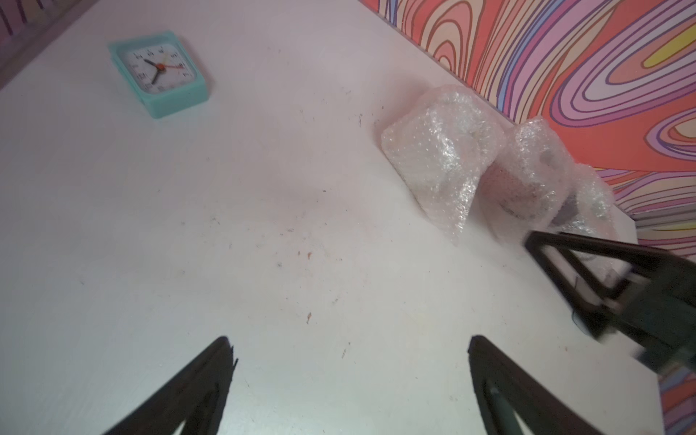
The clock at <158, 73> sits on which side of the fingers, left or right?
left

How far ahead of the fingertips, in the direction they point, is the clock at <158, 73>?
about 20.7 centimeters

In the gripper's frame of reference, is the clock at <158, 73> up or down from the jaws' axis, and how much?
up 9.6 centimeters

